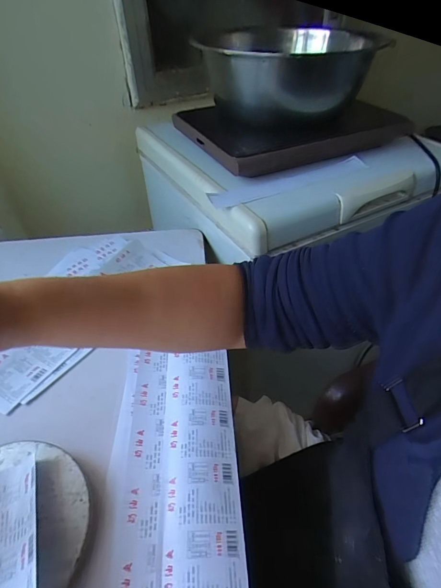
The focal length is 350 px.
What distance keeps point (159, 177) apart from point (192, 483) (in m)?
0.630

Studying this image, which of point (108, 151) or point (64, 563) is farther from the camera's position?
point (108, 151)

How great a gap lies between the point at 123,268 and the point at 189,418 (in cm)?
28.8

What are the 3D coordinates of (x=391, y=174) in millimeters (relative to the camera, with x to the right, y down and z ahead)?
(304, -211, 613)

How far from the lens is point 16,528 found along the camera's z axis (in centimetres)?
29.7

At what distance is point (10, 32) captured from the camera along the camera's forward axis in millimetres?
745

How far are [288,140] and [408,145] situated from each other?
0.773 feet

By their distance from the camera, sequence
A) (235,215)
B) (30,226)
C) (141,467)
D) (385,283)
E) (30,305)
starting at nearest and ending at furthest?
1. (30,305)
2. (385,283)
3. (141,467)
4. (235,215)
5. (30,226)

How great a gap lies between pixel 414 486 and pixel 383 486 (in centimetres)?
2.3

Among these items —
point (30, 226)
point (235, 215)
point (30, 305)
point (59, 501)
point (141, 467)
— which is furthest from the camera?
point (30, 226)

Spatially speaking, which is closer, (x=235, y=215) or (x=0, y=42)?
(x=235, y=215)

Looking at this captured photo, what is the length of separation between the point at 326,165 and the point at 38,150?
76.5 centimetres

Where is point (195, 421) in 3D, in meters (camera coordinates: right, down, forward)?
(-0.027, 0.142, 0.385)

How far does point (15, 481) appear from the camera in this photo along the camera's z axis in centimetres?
32.5

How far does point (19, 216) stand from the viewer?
0.896 metres

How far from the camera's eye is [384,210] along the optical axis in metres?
0.629

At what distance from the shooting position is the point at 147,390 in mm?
421

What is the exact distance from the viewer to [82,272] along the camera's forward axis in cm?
58.2

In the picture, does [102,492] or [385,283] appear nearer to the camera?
[385,283]

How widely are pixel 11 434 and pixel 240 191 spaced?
0.456 meters

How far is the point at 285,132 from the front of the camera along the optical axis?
2.140ft

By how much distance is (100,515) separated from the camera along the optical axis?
1.062 feet

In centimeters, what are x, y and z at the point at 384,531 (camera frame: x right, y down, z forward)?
(10.8, 15.6, 22.8)
